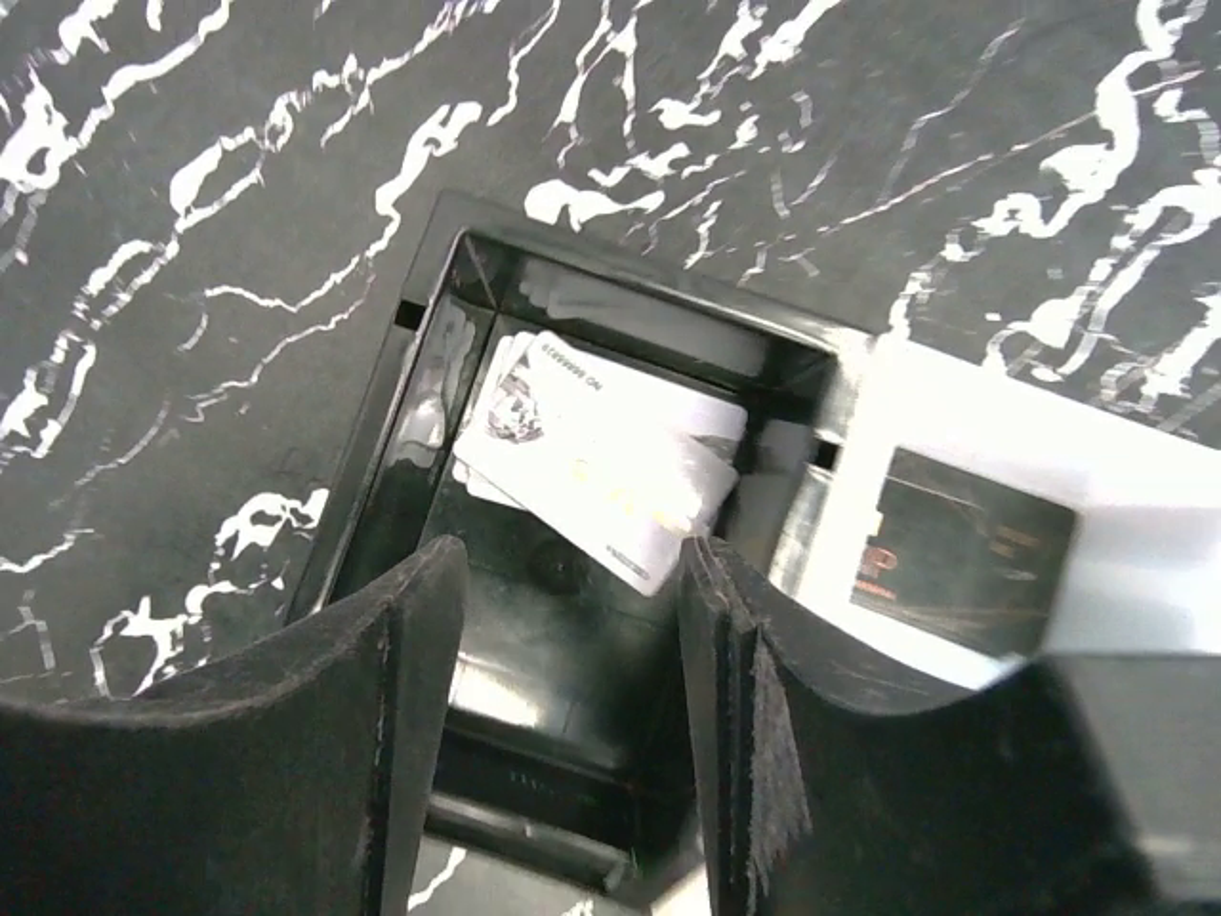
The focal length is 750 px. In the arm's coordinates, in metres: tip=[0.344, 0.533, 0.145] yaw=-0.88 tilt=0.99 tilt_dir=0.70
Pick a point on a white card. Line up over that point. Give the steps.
White card: at (620, 485)
Spot straight below the gripper: (585, 547)
Offset right in the image ≈ 0.012 m
Offset up in the image ≈ 0.021 m
Image right, in the arm's axes = (cos(yaw), sin(yaw)) = (cos(-0.88), sin(-0.88)) = (0.637, -0.771)
Image up, in the arm's axes = (-sin(yaw), cos(yaw)) = (0.771, 0.637)
Move = offset right × image right + offset up × image up = 0.012 × (0.637, -0.771) + 0.021 × (0.771, 0.637) = (0.024, 0.004) m
New position = tip + move = (0.344, 0.533) + (0.024, 0.004) = (0.368, 0.537) m
Distance to move = √(0.024² + 0.004²) = 0.024 m
Lined up before moving (within 0.02 m)? 0.024 ≥ 0.02, so no
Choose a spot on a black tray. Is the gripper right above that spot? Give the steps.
Black tray: at (565, 777)
Spot straight below the gripper: (585, 547)
Offset right in the image ≈ -0.007 m
Offset up in the image ≈ -0.077 m
Image right, in the arm's axes = (cos(yaw), sin(yaw)) = (cos(-0.88), sin(-0.88)) = (0.637, -0.771)
Image up, in the arm's axes = (-sin(yaw), cos(yaw)) = (0.771, 0.637)
Move = offset right × image right + offset up × image up = -0.007 × (0.637, -0.771) + (-0.077) × (0.771, 0.637) = (-0.064, -0.044) m
New position = tip + move = (0.344, 0.533) + (-0.064, -0.044) = (0.280, 0.489) m
Distance to move = √((-0.064)² + (-0.044)²) = 0.078 m
Lined up (within 0.02 m)? 0.078 ≥ 0.02, so no
